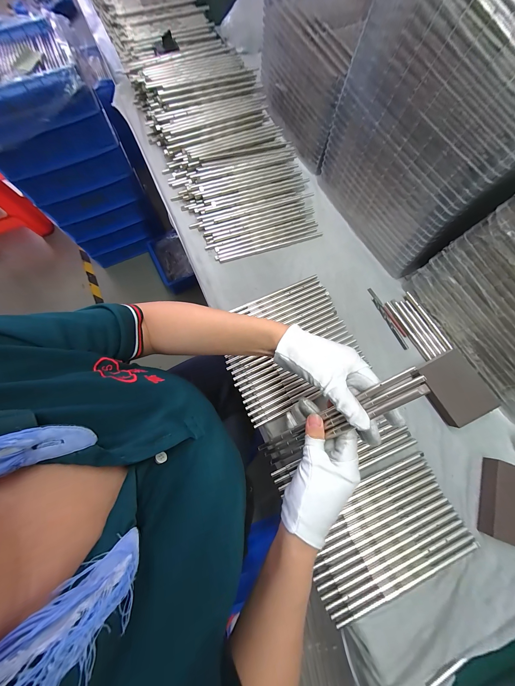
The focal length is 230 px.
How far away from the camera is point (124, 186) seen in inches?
39.85

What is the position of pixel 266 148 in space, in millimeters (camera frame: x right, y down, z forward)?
(19, -429, 509)

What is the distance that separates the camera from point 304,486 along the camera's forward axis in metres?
0.228

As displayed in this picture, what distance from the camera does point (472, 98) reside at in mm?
250

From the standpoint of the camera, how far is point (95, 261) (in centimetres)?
123.7

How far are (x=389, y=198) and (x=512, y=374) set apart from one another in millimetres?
321

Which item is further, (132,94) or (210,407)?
(132,94)

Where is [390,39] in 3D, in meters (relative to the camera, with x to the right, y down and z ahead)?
(0.169, -0.386, 0.293)

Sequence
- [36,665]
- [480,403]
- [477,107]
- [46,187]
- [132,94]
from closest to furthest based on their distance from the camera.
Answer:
1. [36,665]
2. [477,107]
3. [480,403]
4. [132,94]
5. [46,187]

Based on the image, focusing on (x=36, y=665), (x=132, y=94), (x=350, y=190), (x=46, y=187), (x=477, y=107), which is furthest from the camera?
(x=46, y=187)

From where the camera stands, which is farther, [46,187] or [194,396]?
[46,187]

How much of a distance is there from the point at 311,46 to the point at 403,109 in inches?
10.17

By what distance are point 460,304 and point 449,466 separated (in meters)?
0.243

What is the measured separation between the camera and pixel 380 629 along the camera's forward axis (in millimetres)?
280

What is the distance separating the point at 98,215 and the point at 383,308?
1.248m

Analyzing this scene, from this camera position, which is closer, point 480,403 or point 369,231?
point 480,403

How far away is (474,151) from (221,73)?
54.4 centimetres

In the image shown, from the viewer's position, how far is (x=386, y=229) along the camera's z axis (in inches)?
16.17

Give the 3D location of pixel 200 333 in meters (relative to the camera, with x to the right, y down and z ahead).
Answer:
(-0.073, -0.012, 0.295)

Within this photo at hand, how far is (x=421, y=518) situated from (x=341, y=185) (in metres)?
0.572

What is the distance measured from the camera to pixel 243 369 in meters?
0.380

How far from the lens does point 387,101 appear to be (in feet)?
1.047

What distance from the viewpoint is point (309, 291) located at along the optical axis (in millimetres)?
426
